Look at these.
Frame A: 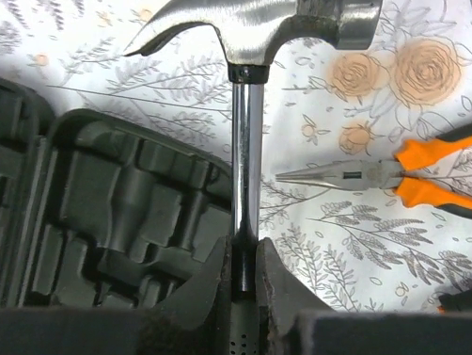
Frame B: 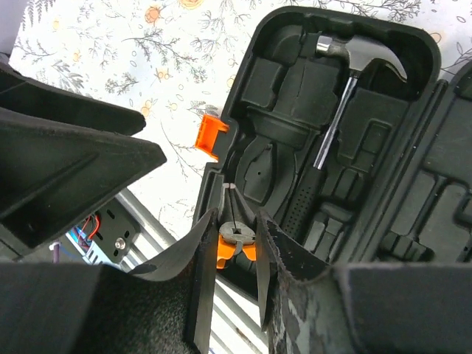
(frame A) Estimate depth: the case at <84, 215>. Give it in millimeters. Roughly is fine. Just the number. 259
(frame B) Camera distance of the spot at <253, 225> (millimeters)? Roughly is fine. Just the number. 138
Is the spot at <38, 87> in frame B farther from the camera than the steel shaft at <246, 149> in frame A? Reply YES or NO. YES.
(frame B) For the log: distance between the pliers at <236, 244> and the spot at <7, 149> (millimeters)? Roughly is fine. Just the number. 114
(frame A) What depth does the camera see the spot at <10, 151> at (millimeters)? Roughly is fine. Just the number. 259
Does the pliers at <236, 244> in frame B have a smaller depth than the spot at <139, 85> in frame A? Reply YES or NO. YES.
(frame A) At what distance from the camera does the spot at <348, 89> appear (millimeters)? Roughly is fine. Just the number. 231
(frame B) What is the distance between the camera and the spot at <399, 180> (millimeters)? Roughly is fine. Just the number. 210
